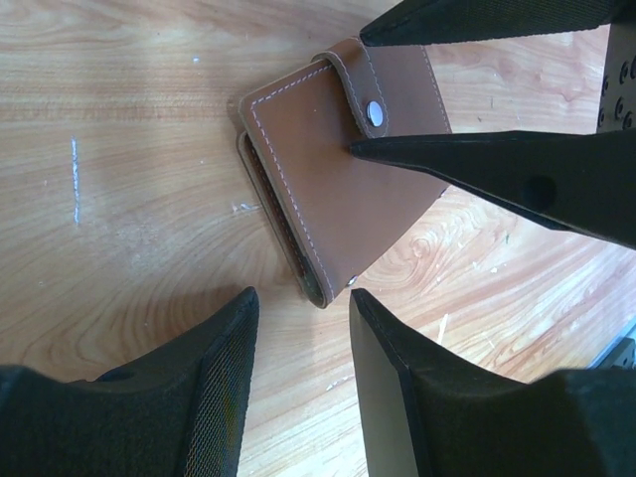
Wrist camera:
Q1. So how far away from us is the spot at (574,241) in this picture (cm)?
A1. I'd say 37.7cm.

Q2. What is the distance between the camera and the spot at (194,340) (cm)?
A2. It's 9.5cm away.

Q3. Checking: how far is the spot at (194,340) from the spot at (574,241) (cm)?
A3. Around 37.7cm.

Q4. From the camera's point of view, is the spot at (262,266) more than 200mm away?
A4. No

